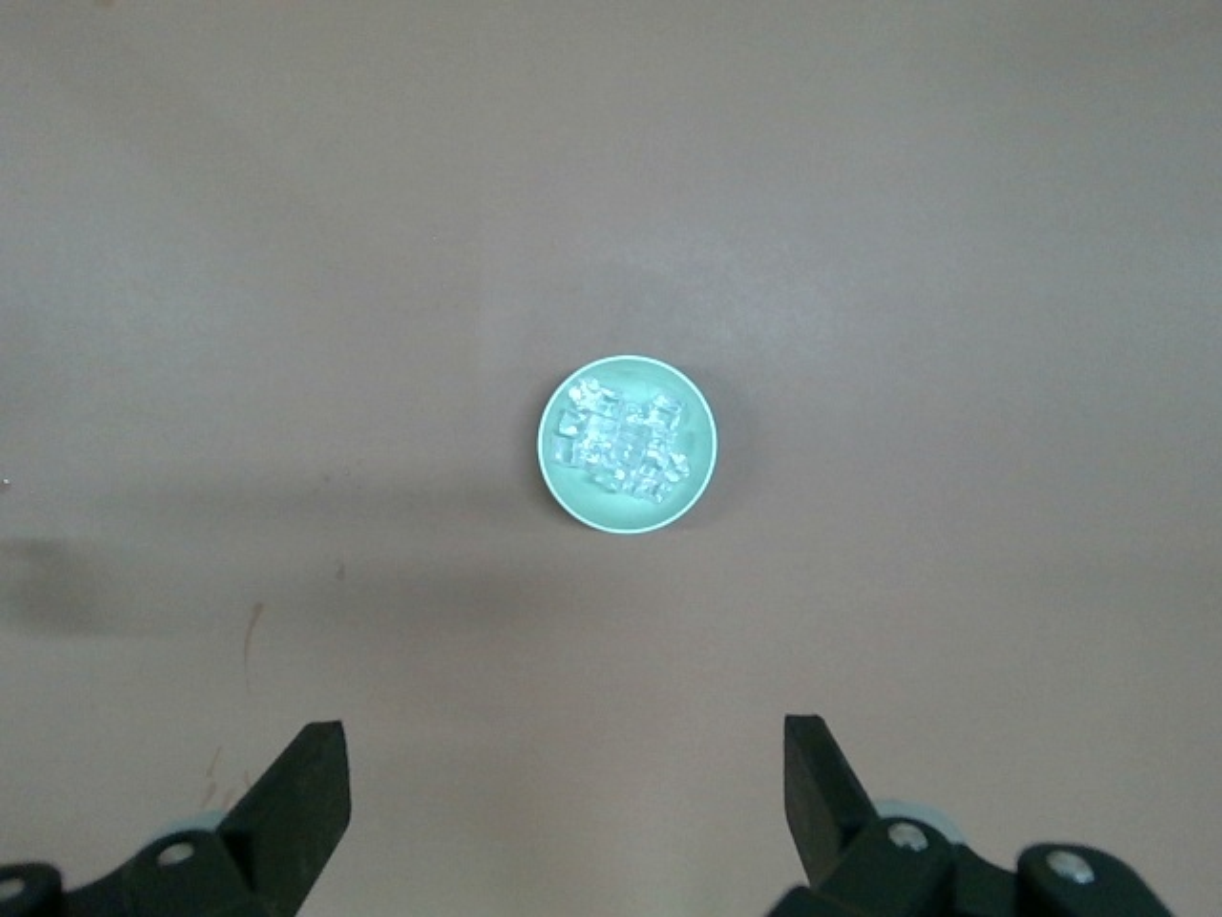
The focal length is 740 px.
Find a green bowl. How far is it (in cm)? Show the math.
Location: (550, 444)
Edges: (539, 445), (718, 445)
Apparent size = 718 - 539 = 179 px
Real size ≈ 13.8 cm
Depth = focal length · real size / apparent size = 740 · 13.8 / 179 = 57.1 cm
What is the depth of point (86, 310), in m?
0.587
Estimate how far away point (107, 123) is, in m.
0.572
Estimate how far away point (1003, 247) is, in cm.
59.9
